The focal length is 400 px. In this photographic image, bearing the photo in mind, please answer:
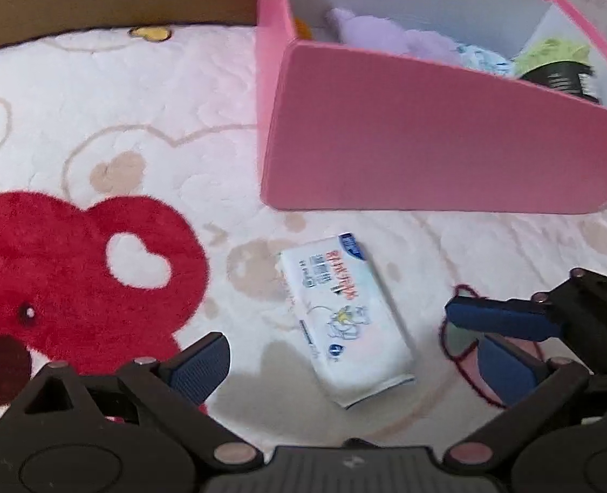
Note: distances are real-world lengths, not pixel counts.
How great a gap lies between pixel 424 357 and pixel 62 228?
212mm

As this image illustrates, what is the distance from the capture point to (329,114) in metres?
0.17

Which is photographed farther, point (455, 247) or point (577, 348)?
point (455, 247)

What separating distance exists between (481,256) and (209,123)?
0.642ft

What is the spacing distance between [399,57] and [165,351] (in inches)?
6.46

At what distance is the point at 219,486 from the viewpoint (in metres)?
0.06

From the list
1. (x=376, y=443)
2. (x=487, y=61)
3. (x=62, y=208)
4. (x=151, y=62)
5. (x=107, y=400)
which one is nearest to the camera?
(x=107, y=400)

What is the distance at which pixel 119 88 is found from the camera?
0.838 ft

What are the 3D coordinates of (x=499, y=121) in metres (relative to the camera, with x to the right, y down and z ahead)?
(0.096, -0.063, 0.176)

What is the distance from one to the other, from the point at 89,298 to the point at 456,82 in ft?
0.66

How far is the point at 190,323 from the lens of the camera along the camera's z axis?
0.19 meters

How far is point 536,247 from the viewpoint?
250 millimetres

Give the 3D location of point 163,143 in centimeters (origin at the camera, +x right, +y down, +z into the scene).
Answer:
(-8.9, -6.4, 23.9)

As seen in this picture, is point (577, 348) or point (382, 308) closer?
point (577, 348)

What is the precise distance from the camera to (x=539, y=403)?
70 millimetres

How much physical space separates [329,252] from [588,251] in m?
0.21

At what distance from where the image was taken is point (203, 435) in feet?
0.23

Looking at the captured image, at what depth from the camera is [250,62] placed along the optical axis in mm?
292

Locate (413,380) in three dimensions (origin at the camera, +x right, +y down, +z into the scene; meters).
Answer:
(0.055, 0.069, 0.193)

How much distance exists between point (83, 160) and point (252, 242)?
0.12m

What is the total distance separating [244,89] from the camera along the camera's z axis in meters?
0.27

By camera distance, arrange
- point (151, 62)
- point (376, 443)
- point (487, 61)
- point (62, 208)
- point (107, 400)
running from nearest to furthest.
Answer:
point (107, 400) → point (376, 443) → point (62, 208) → point (151, 62) → point (487, 61)

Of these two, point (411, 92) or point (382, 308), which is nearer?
point (411, 92)
